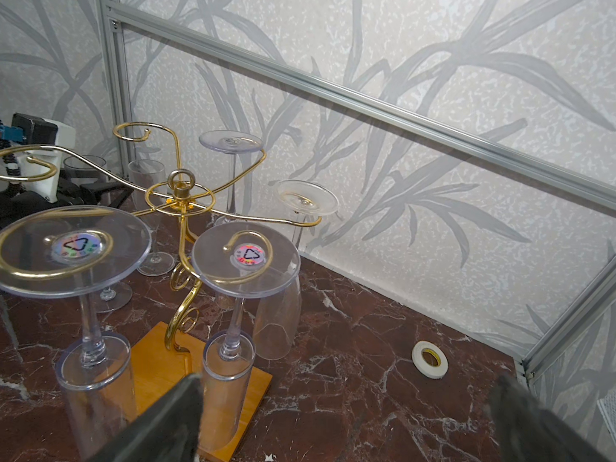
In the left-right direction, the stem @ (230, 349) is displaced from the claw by 9.4 cm left.
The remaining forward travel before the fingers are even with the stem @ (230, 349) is 11.4 cm.
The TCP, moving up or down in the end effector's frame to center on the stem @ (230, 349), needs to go 11.4 cm down.
